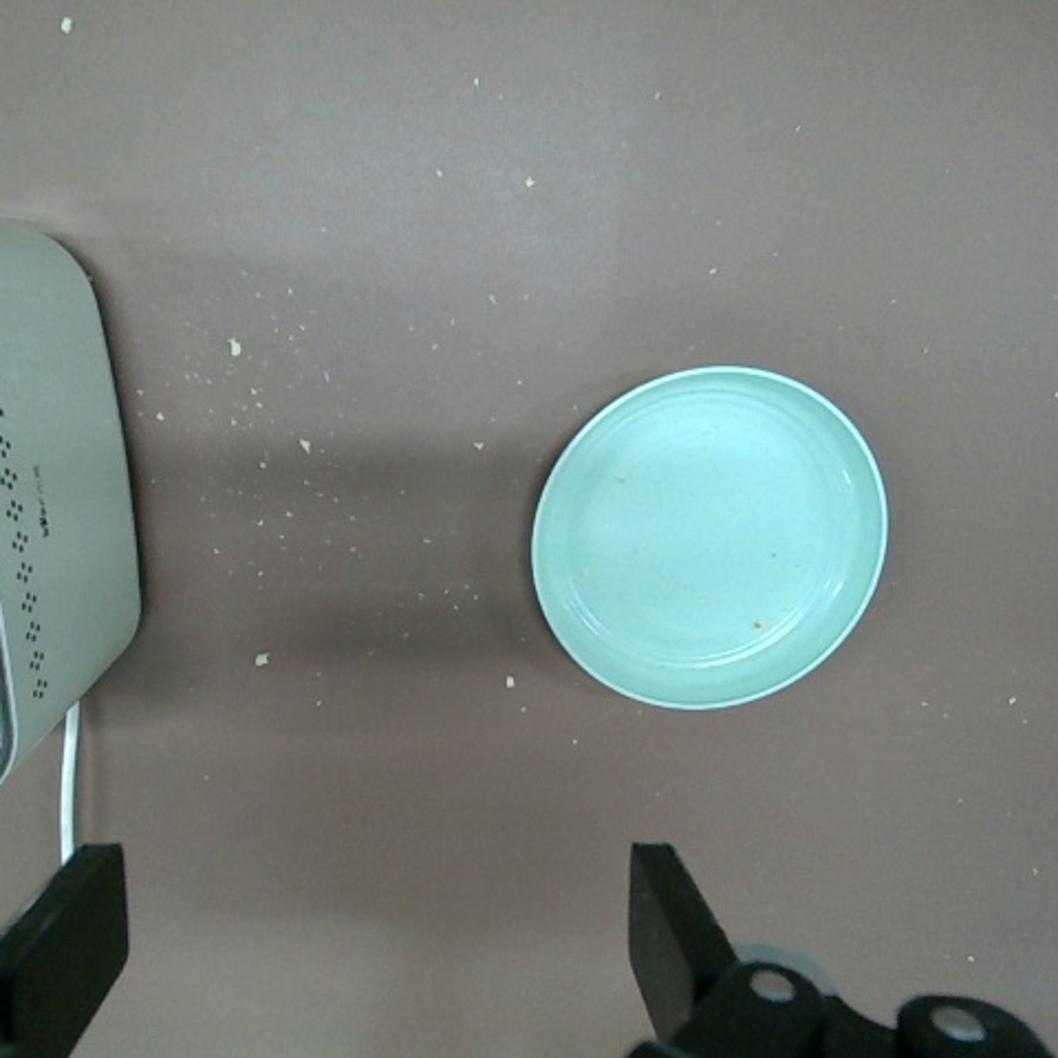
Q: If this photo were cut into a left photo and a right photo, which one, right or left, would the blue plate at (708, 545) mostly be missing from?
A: Left
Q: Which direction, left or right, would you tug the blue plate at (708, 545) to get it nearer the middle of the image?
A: Left
